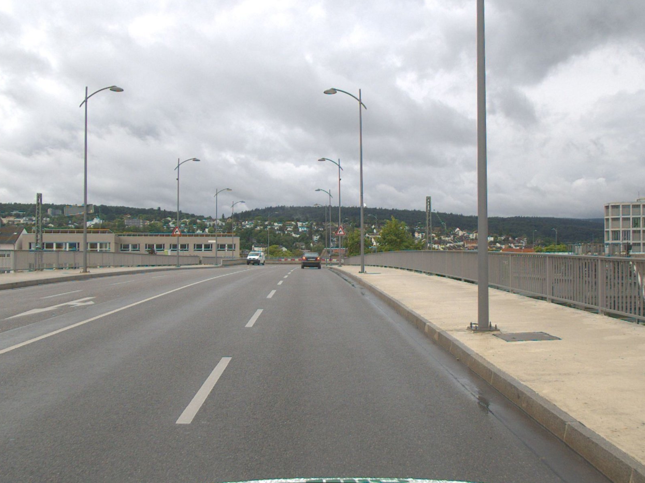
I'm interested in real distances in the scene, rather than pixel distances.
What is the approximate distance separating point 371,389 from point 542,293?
27.0ft

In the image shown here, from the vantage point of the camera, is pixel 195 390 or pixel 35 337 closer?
pixel 195 390

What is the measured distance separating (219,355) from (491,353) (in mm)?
3637

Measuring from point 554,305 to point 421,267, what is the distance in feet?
51.6

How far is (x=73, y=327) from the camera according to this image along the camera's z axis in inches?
440

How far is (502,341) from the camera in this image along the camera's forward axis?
9.40m

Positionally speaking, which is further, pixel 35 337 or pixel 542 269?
pixel 542 269

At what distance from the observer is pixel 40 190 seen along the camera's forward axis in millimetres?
69617

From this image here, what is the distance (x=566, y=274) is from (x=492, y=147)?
423 cm

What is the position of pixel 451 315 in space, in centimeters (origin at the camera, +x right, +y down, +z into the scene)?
(245, 134, 1235)

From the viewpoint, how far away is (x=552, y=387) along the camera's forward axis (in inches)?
257

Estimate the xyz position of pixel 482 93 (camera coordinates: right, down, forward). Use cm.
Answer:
(243, -214, 984)

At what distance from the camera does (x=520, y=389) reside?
669 centimetres

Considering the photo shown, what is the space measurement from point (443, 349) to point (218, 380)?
372cm

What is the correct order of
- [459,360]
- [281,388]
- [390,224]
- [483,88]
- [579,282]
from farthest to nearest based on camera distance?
[390,224] > [579,282] > [483,88] > [459,360] > [281,388]

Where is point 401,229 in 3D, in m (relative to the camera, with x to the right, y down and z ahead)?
(9.54, -1.44, 78.69)

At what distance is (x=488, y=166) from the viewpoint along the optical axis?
32.5 feet

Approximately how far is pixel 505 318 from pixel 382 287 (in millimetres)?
8082

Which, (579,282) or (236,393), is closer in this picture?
(236,393)

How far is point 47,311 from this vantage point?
1381 cm

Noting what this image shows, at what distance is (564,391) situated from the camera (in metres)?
6.44

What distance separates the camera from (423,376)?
7.89m

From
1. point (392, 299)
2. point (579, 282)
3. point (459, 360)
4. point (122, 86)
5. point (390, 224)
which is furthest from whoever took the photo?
point (390, 224)
